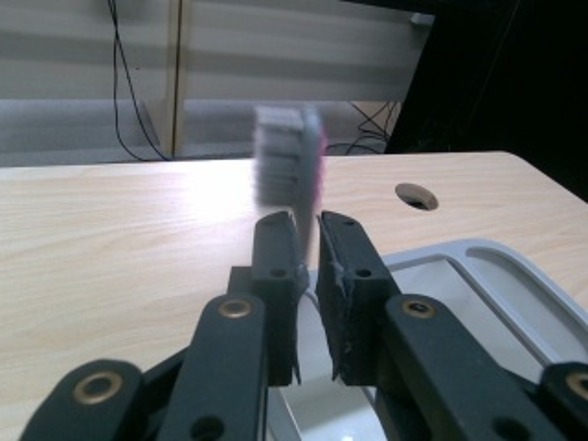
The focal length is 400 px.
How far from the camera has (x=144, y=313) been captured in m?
0.26

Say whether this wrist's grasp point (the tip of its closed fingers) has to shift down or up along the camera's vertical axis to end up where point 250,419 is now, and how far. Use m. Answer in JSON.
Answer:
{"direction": "down", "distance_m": 0.017}

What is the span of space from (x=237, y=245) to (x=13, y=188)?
195 millimetres

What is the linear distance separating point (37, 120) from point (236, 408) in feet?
5.86

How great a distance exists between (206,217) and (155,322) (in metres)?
0.12

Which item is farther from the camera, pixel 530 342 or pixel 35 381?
pixel 35 381

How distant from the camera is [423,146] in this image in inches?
57.40

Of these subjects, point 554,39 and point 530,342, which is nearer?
point 530,342

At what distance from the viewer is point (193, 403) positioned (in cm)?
5.0

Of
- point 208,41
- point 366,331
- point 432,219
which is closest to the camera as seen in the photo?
point 366,331

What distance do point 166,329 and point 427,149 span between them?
1372 mm

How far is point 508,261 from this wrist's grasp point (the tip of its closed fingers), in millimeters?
135

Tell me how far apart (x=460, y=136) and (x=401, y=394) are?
142.7 centimetres

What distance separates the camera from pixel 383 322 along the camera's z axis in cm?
7.3

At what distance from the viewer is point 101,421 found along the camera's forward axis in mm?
48

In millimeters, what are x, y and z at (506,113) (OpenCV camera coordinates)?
(627, -319, 1223)

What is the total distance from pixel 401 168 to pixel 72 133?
4.615 feet

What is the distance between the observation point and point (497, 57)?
4.007 ft

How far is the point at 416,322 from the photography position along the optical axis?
2.68 inches

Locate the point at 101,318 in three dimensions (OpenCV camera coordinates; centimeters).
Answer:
(-12.3, 6.3, 24.7)

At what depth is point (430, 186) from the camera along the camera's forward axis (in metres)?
0.48

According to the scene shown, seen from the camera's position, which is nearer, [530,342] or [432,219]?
[530,342]

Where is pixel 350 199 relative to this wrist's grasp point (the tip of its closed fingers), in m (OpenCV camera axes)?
(0.056, -0.029, 0.305)

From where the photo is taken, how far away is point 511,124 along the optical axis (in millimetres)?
1214

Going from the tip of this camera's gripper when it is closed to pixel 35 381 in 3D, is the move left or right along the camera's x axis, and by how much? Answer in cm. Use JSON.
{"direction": "left", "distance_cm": 14.4}

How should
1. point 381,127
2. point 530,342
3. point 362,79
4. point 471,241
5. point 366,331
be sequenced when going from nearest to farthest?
point 366,331 → point 530,342 → point 471,241 → point 362,79 → point 381,127

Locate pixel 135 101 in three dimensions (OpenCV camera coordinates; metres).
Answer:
(-0.555, -0.413, 1.353)
